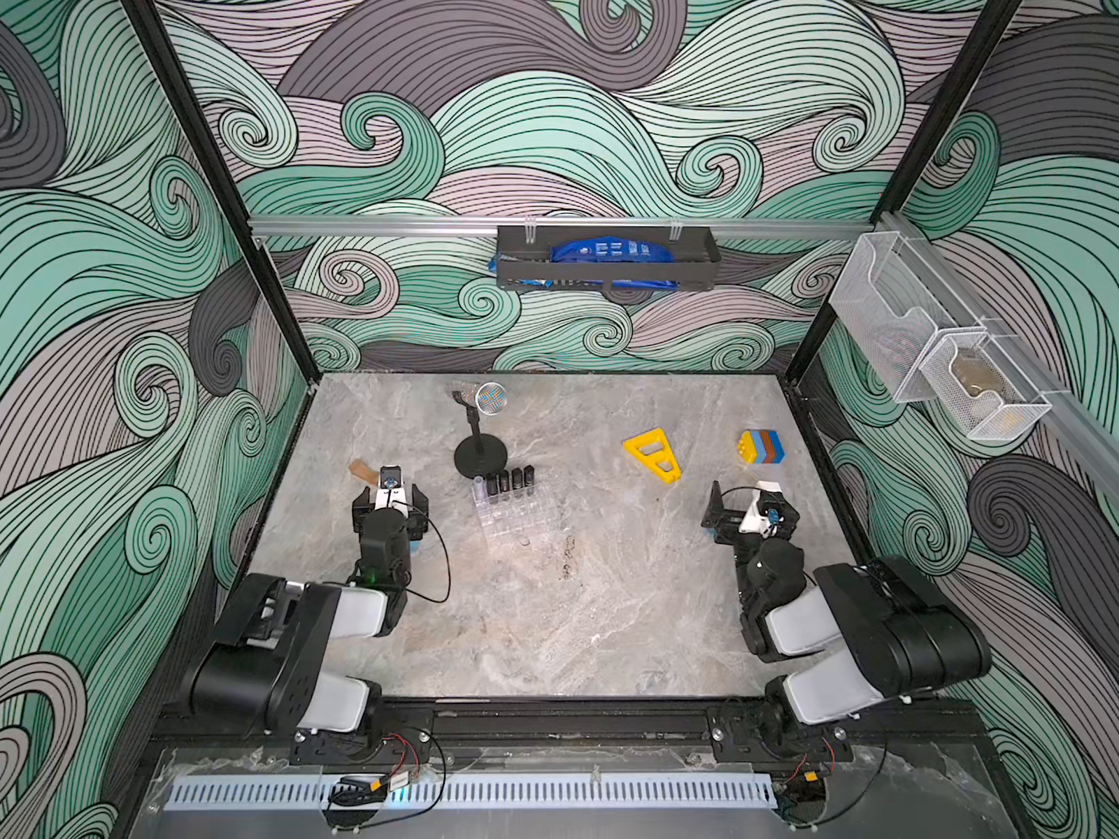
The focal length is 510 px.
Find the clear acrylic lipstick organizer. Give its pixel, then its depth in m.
(505, 517), 0.956 m
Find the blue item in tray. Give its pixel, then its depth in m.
(608, 248), 0.945 m
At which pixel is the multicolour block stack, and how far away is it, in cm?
(754, 447), 107.1 cm
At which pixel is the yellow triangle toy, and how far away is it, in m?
(654, 459), 1.057 m
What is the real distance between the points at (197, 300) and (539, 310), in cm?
65.0
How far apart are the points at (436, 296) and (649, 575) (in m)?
0.724
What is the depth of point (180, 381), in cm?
81.6
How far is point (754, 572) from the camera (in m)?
0.704
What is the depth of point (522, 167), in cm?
90.1
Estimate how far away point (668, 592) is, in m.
0.898
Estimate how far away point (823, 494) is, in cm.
102.3
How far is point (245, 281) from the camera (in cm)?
100.1
